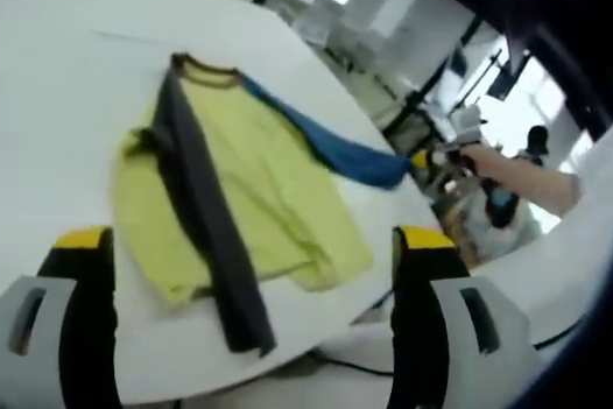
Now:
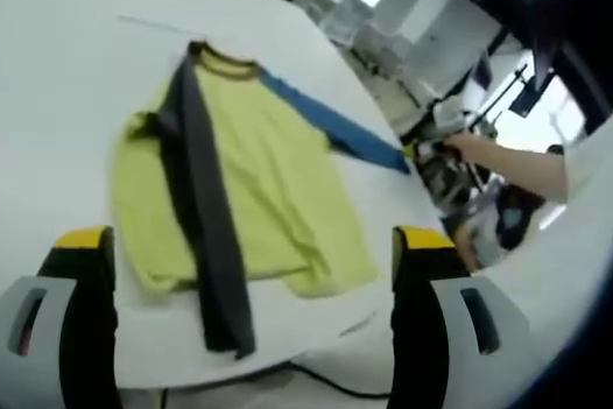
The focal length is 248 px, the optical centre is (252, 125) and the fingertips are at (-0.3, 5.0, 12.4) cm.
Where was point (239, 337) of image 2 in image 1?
[259, 336]
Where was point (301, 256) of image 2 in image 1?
[304, 254]
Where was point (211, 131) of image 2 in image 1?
[204, 141]
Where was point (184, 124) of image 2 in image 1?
[178, 137]
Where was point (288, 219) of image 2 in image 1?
[287, 220]
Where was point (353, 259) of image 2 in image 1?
[352, 251]
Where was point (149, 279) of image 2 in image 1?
[168, 290]
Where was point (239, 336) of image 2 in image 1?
[259, 335]
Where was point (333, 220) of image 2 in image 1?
[329, 218]
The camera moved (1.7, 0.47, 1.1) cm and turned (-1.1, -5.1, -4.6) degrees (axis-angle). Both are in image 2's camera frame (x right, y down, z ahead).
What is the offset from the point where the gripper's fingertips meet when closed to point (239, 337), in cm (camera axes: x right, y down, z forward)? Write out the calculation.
Match in image 1: (259, 336)
Lens distortion: too large to triangulate
Depth by eye ~ 15.1 cm
Right of the camera ~ -1.1 cm
Down from the camera ~ 17.8 cm
From the fingertips = (right, down, depth) - fingertips = (-1.1, 17.8, 15.1) - (-0.3, 5.0, 12.4) = (-0.8, 12.8, 2.7) cm
Would closing now pinch that exact spot? no
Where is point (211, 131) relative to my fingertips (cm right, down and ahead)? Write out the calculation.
Match in image 1: (204, 141)
Lens distortion: too large to triangulate
Depth by eye ~ 30.8 cm
Right of the camera = (x - centre x) * depth / focal length = (211 - 252) * 30.8 / 248 = -5.1 cm
Down from the camera = (y - centre y) * depth / focal length = (131 - 125) * 30.8 / 248 = 0.7 cm
From the fingertips = (right, down, depth) - fingertips = (-5.1, 0.7, 30.8) - (-0.3, 5.0, 12.4) = (-4.8, -4.3, 18.4) cm
Would closing now pinch that exact spot? no
